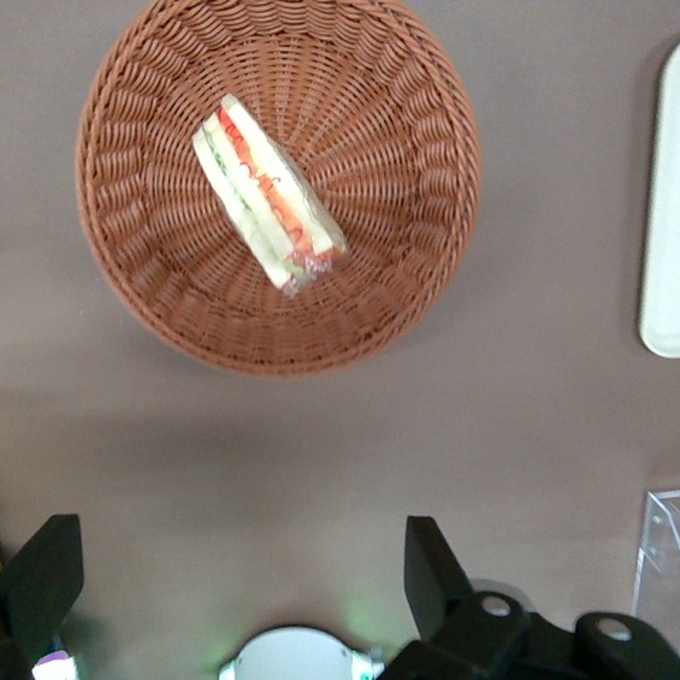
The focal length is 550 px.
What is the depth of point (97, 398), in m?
0.53
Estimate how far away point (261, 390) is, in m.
0.53
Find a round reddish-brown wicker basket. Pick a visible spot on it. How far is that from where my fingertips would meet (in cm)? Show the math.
Where the fingertips would meet: at (247, 523), depth ≈ 16.3 cm
Round reddish-brown wicker basket: at (349, 81), depth ≈ 40.7 cm
Ahead = object depth − fingertip depth = 40.7 − 16.3 = 24.4 cm
Right of the fingertips ≈ 5.7 cm
Down from the fingertips ≈ -25.0 cm
Total distance = √(ahead² + right² + down²) = √(24.4² + 5.7² + (-25.0)²) = 35.4 cm
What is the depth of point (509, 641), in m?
0.09
